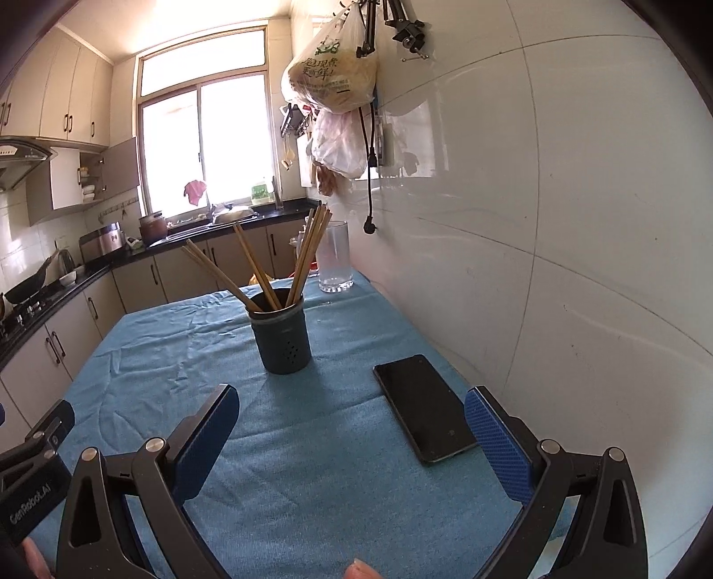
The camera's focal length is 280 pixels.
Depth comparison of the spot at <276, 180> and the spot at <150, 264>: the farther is the spot at <276, 180>.
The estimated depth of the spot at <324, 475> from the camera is 0.7 ft.
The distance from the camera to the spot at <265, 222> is 4.9 ft.
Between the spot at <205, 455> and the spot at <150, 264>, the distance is 5.8 ft.
